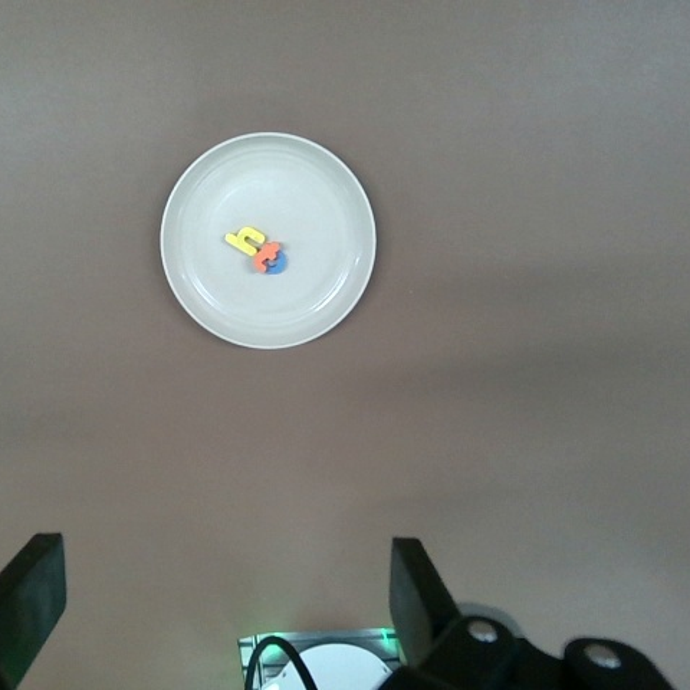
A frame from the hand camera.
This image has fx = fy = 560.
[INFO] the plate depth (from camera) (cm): 52
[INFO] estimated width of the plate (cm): 20
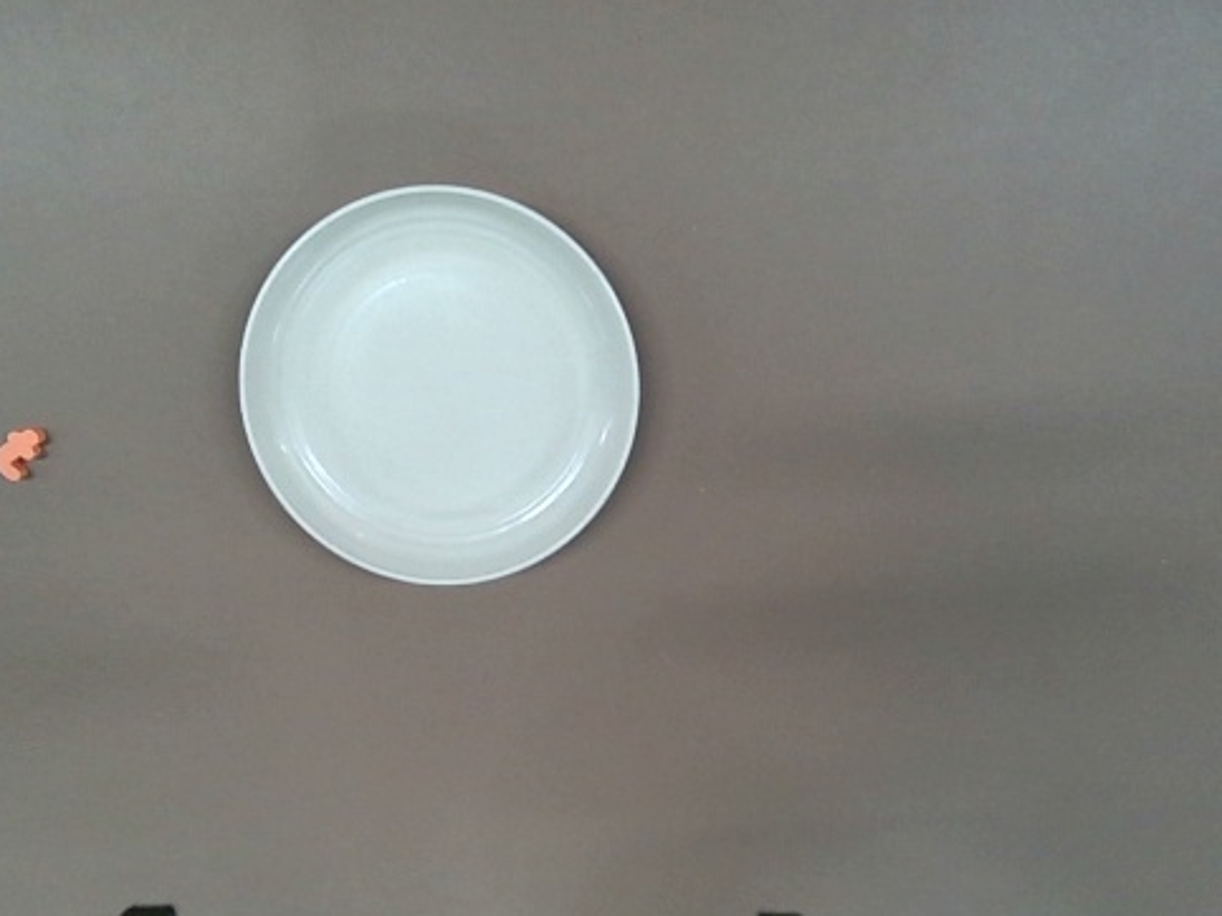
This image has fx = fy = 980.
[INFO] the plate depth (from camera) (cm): 50
